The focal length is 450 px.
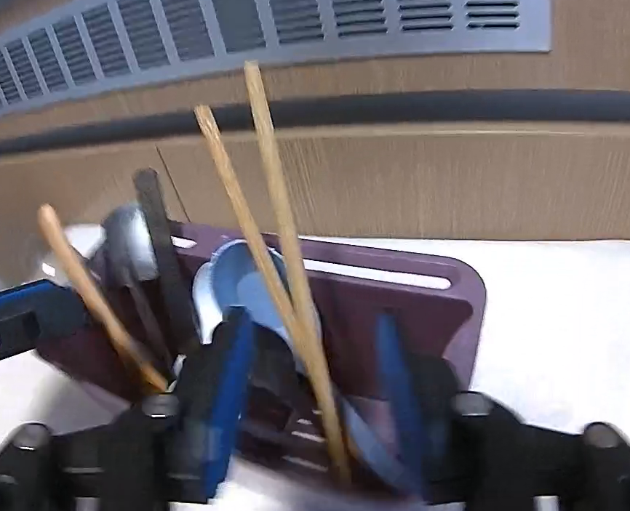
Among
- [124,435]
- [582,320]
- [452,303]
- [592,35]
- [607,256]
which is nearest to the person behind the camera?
[124,435]

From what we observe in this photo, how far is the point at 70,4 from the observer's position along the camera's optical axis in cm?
25.7

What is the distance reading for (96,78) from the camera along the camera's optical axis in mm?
300

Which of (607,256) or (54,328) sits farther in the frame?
(607,256)

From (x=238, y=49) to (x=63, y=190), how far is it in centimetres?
27.3

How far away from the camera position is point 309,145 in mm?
298

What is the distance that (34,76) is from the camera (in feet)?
1.03

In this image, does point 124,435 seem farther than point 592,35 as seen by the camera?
No

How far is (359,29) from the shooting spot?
22.9 cm

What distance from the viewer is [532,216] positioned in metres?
0.28

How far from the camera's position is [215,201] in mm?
362

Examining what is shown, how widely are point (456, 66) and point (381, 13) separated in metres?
0.05

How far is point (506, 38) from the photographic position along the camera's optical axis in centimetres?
20.9

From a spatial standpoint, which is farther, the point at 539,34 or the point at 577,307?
the point at 577,307

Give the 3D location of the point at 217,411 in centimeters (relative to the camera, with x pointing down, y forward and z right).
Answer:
(3.1, 8.3, -1.9)

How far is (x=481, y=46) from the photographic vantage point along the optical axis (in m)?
0.22

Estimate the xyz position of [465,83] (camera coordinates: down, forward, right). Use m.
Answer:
(-0.098, 0.235, 0.088)

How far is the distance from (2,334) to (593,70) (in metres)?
0.32

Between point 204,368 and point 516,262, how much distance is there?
0.24 m

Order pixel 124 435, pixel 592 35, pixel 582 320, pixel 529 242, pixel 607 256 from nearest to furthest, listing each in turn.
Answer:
pixel 124 435 → pixel 592 35 → pixel 582 320 → pixel 607 256 → pixel 529 242

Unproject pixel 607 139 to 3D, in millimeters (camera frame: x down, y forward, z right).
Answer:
(-67, 229, 182)

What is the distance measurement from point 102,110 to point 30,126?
0.11 meters

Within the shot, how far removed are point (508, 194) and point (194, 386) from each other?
255 mm
